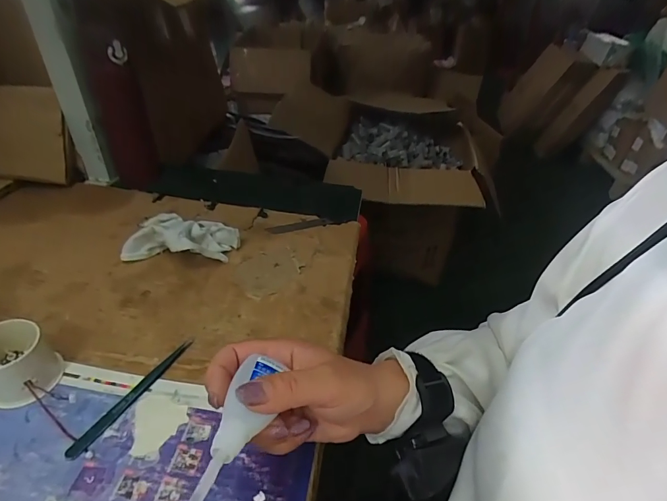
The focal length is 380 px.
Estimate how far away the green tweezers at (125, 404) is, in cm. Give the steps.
Edges: (67, 458), (188, 340)
Physical span across the view ~ 14.9 cm
Span in pixels = sqrt((188 - 67)**2 + (458 - 340)**2) = 169 px
Distance = focal length * physical span / span in pixels = 380 * 14.9 / 169 = 33.5 cm
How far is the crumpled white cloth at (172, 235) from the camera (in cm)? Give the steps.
Edges: (123, 244), (240, 245)
Physical span across the view ~ 14.6 cm
Span in pixels = sqrt((240 - 123)**2 + (245 - 244)**2) = 117 px
Distance = focal length * physical span / span in pixels = 380 * 14.6 / 117 = 47.4 cm
